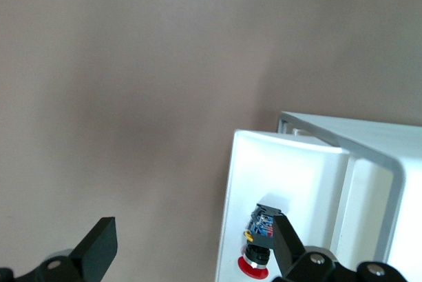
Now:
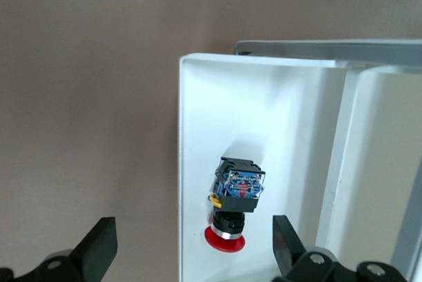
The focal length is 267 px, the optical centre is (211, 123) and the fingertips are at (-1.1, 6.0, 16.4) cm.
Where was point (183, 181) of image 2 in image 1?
[227, 216]
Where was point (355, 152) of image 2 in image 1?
[356, 215]
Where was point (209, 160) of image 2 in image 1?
[248, 205]
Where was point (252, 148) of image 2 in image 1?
[281, 200]
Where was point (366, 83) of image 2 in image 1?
[363, 167]
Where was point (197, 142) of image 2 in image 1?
[240, 190]
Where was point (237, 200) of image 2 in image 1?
[265, 238]
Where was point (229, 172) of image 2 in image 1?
[261, 216]
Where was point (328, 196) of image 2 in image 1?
[333, 245]
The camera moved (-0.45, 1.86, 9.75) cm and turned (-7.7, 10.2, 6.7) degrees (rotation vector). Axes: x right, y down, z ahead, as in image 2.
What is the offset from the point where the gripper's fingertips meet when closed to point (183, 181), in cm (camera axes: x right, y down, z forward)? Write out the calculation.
Same point in image 1: (227, 216)
Lens distortion: small
Corrected for the turn = (227, 216) rotated by (7.7, -10.2, -6.7) degrees = (188, 178)
Shift in x = 188 − 183 = 5 px, too small to triangulate
Depth ≈ 23.7 cm
Right of the camera = (x − centre x) × depth ÷ focal length = (183 − 211) × 23.7 ÷ 267 = -2.5 cm
Down from the camera = (y − centre y) × depth ÷ focal length = (181 − 123) × 23.7 ÷ 267 = 5.1 cm
From the fingertips = (right, down, depth) − fingertips = (-2.5, 5.1, 23.7) − (-1.1, 6.0, 16.4) = (-1.4, -0.9, 7.3) cm
Would the fingertips close on that exact spot? no
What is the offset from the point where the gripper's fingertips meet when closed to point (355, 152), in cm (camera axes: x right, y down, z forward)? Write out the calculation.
Same point in image 1: (356, 215)
Lens distortion: small
Corrected for the turn = (356, 215) rotated by (7.7, -10.2, -6.7) degrees = (303, 158)
Shift in x = 303 − 355 = -52 px
Pixels from centre = 303 − 211 = 92 px
Depth = (focal length × move right − pixels from centre × move ahead) ÷ shift = (267 × (-0.45) − 92 × 9.75) ÷ (-52) = (-120.15 − 897) ÷ (-52) = -1017.15 ÷ (-52) = 19.6 cm
Right of the camera = (x − centre x) × depth ÷ focal length = (355 − 211) × 19.6 ÷ 267 = 10.6 cm
Down from the camera = (y − centre y) × depth ÷ focal length = (152 − 123) × 19.6 ÷ 267 = 2.1 cm
From the fingertips = (right, down, depth) − fingertips = (10.6, 2.1, 19.6) − (-1.1, 6.0, 16.4) = (11.7, -3.9, 3.2) cm
Would the fingertips close on that exact spot? no
